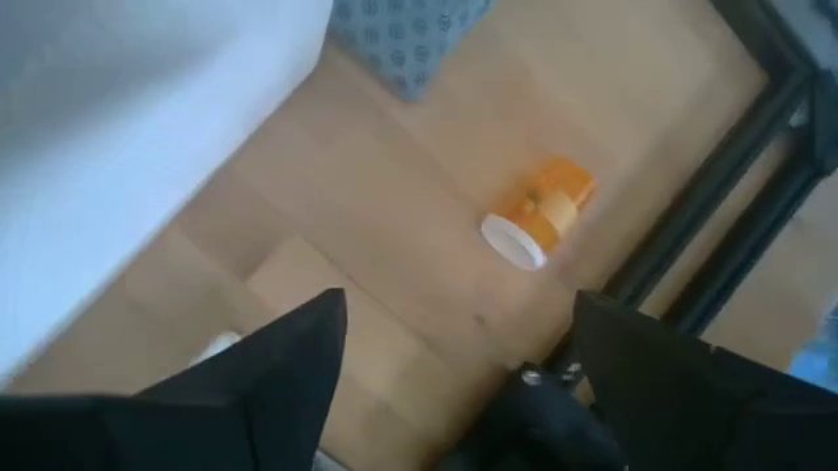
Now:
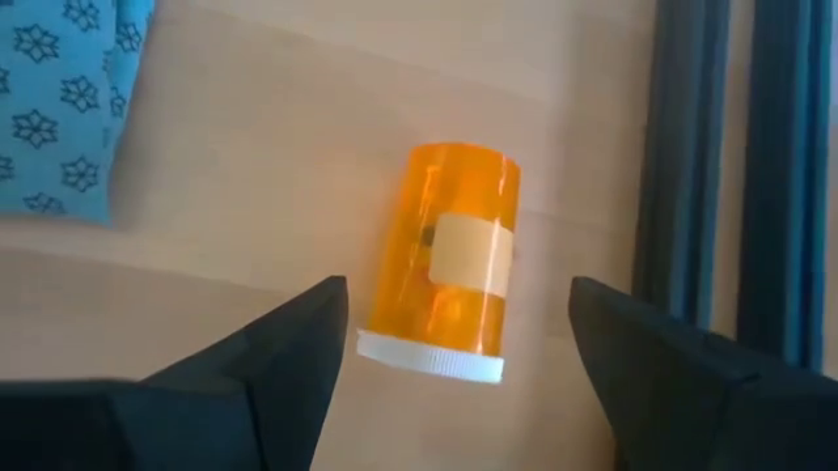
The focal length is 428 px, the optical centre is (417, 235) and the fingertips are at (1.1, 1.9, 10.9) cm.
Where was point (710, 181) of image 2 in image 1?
[693, 229]
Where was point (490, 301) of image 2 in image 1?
[554, 234]
